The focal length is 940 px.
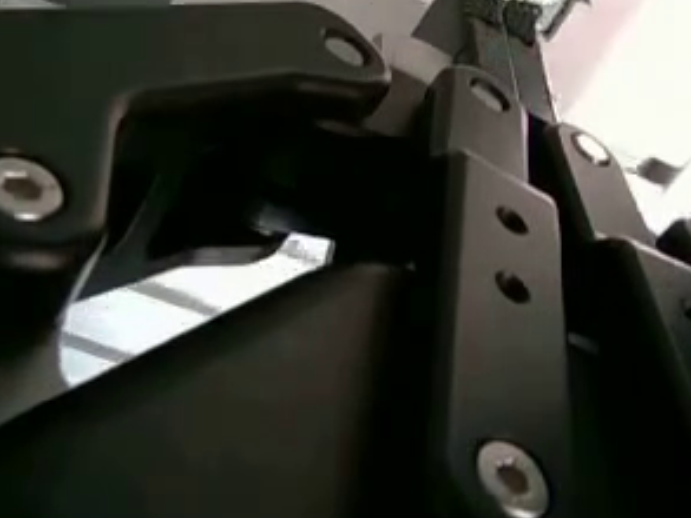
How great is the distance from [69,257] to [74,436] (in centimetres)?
1.5

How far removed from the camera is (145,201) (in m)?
0.103

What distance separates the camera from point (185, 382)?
7.4 centimetres

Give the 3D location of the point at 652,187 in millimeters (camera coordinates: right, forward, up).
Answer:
(92, 275, 22)

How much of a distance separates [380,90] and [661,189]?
0.601 ft

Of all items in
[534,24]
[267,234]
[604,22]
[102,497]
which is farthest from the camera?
[604,22]

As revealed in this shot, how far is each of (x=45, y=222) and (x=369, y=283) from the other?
0.104 ft

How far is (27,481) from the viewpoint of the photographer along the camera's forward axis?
2.46 inches

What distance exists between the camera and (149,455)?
0.068m

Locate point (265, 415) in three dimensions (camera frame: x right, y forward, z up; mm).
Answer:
(-6, 75, -12)

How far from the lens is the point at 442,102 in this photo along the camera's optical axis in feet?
0.394

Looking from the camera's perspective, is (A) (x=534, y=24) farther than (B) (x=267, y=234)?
Yes

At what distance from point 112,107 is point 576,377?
54 millimetres

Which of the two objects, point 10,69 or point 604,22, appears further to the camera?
point 604,22

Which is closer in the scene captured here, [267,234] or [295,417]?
[295,417]

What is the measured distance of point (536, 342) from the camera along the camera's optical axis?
0.277ft

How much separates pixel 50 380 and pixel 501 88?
0.077 metres

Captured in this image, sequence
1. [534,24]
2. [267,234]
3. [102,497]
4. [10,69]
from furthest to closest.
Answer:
[534,24] → [267,234] → [10,69] → [102,497]

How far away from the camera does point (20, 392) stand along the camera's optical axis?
76 mm

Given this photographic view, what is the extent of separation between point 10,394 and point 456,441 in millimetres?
35

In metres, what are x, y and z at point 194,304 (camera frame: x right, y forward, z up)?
(-0.051, 0.327, -0.015)

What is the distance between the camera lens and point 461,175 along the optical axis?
102 mm

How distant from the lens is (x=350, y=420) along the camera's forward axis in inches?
3.08
